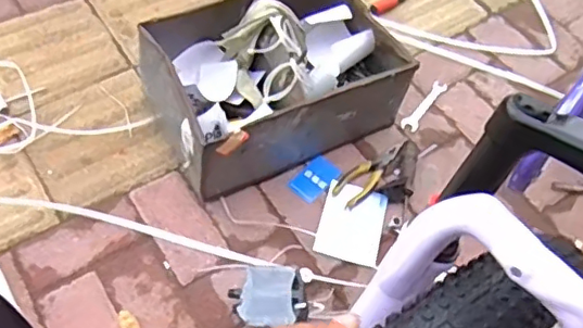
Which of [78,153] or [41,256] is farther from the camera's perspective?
[78,153]

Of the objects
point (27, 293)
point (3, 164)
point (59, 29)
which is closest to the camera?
point (27, 293)

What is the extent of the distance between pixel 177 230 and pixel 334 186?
27.9cm

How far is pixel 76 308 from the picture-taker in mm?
927

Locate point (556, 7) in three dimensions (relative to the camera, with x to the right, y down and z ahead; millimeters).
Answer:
(596, -355, 1405)

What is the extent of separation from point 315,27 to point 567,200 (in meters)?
0.55

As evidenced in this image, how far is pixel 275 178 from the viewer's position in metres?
1.08

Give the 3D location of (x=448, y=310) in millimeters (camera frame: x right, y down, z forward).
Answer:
(95, 88, 381)

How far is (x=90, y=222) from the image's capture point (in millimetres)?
1005

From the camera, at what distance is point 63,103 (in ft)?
3.72

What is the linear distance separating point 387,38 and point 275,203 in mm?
353

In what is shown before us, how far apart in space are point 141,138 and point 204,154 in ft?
0.79

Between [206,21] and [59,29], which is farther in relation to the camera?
[59,29]

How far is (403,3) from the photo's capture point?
1371 mm

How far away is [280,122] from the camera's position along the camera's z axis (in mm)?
956

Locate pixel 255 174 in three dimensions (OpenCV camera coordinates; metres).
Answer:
(-0.062, 0.017, 1.049)

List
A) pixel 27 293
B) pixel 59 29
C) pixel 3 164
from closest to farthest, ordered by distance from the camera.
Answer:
1. pixel 27 293
2. pixel 3 164
3. pixel 59 29

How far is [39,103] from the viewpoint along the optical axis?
1.12 meters

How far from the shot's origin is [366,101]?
41.09 inches

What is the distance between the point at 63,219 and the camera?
1003 millimetres

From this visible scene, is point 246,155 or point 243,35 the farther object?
point 243,35

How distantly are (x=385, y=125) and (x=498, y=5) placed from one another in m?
0.47

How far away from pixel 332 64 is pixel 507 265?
783 mm
